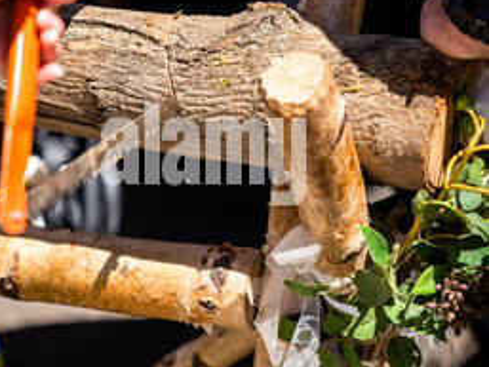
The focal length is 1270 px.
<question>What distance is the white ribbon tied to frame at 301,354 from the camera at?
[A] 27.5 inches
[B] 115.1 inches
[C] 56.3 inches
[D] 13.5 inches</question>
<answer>[C]</answer>
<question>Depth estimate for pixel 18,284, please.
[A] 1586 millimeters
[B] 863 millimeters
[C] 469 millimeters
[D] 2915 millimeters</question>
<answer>[A]</answer>
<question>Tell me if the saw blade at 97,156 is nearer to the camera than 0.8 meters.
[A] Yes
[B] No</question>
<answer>[B]</answer>
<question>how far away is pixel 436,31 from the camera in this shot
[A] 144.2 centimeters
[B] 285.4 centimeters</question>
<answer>[A]</answer>
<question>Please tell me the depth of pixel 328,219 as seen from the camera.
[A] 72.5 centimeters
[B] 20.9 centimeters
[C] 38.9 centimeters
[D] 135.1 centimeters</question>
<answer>[D]</answer>
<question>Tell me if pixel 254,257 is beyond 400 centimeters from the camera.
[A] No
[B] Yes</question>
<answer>[A]</answer>
